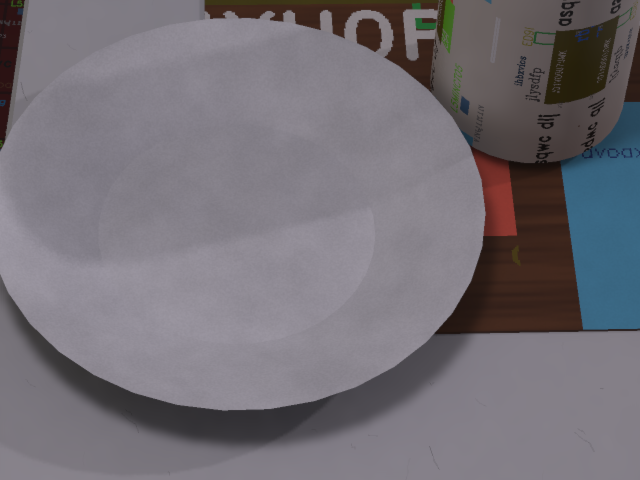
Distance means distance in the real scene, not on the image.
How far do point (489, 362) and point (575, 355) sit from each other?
3.0 cm

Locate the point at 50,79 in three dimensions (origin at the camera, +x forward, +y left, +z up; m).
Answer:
(0.896, 0.102, 0.061)

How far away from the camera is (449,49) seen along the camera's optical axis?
0.850m

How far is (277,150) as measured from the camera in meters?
0.872

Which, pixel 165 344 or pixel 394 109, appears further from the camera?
pixel 394 109

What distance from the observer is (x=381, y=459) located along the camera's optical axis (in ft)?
2.621

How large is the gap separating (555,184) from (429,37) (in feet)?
0.275

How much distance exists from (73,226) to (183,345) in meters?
0.064

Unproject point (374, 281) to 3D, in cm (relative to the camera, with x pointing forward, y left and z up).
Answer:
(83.4, -1.9, -1.5)

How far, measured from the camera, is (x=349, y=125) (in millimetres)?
873

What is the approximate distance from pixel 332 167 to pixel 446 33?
65 mm

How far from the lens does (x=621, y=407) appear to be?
815mm

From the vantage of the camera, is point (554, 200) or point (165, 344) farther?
point (554, 200)

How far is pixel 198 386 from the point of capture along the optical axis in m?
0.793

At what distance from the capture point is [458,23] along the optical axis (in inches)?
32.88

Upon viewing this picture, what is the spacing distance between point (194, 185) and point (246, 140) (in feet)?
0.093

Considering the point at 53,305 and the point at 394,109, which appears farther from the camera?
the point at 394,109

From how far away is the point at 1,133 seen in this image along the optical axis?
2094 mm

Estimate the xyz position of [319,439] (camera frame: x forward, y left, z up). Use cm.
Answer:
(80.3, 0.0, -6.7)

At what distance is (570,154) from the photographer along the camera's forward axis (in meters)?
0.870

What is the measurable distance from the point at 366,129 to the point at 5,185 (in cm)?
13.4
